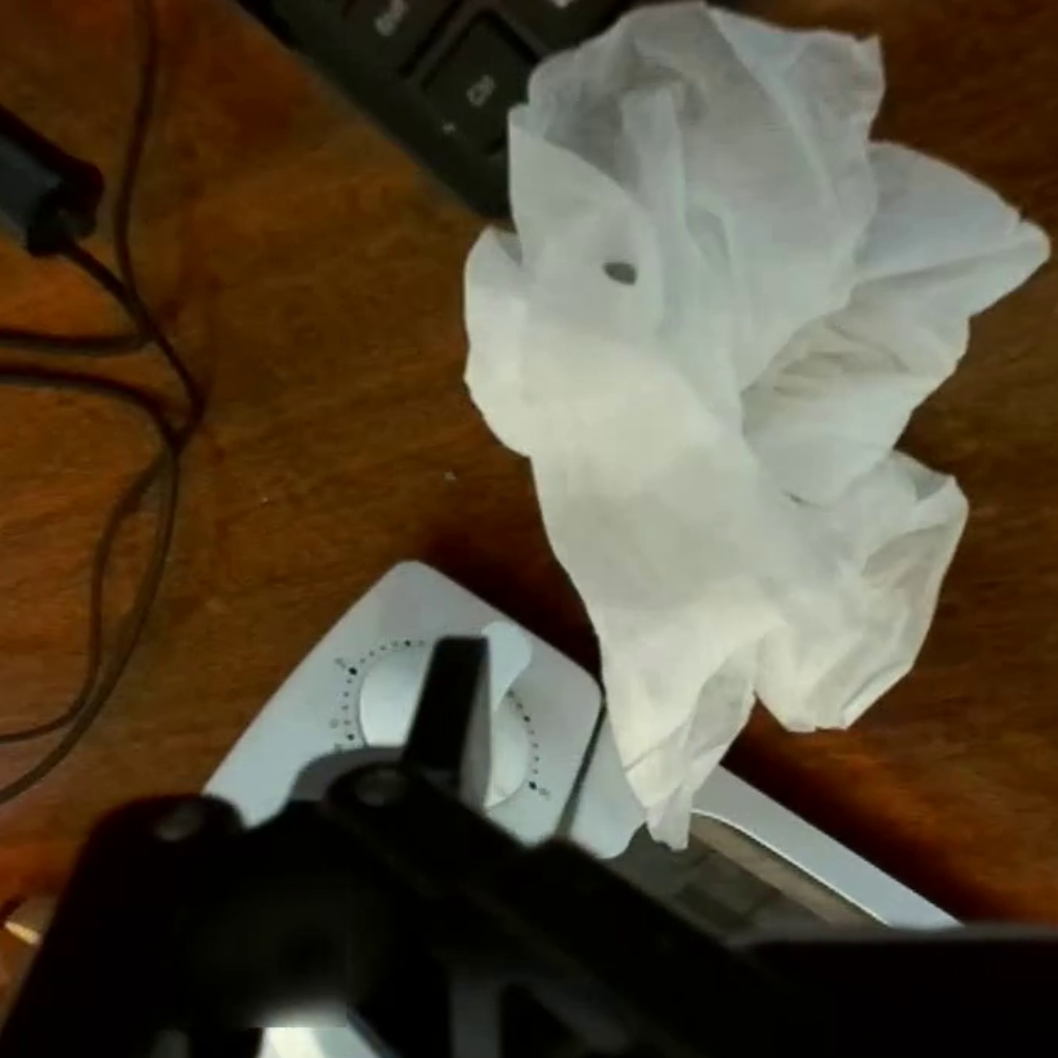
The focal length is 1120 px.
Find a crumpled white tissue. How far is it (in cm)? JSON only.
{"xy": [721, 399], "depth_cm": 21.5}
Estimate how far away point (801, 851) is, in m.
0.28
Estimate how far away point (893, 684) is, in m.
0.26
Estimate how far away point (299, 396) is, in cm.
28.2
